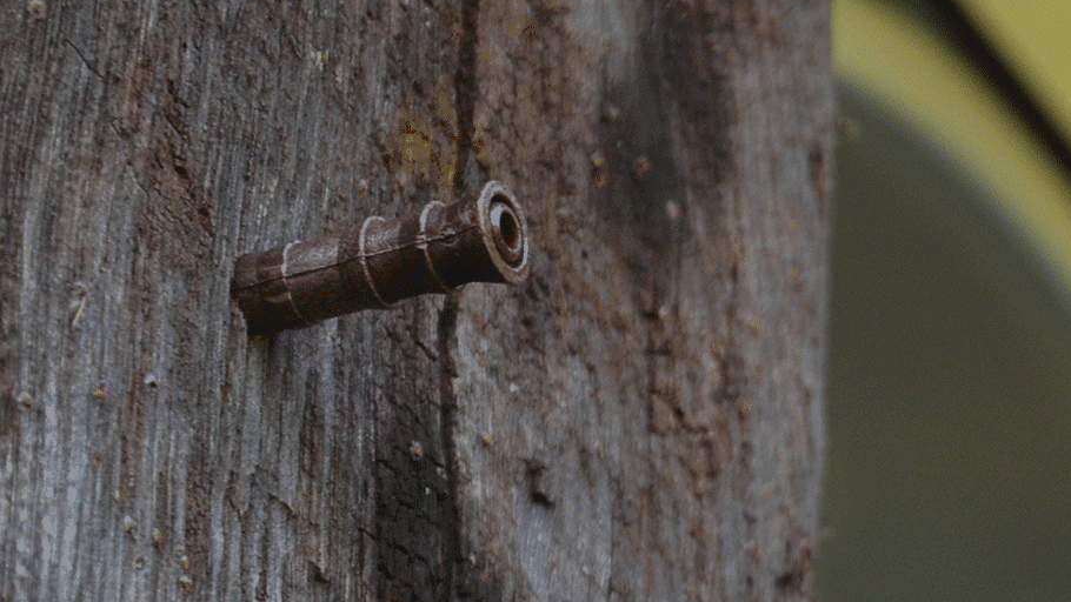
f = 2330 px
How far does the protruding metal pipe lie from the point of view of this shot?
0.43 m
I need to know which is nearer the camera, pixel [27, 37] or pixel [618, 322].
pixel [27, 37]
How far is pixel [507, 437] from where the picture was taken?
0.50 m
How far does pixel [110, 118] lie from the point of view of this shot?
0.41 m
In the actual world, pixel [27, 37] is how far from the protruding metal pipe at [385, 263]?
0.08 m
